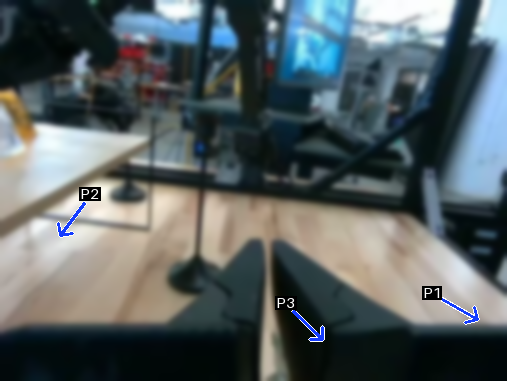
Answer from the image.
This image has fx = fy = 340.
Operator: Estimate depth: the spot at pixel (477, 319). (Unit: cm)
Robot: 36.3 cm
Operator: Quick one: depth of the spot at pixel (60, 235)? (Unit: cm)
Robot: 40.8 cm
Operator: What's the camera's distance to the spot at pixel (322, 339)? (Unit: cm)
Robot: 6.1 cm
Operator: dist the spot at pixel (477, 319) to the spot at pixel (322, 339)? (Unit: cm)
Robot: 38.9 cm
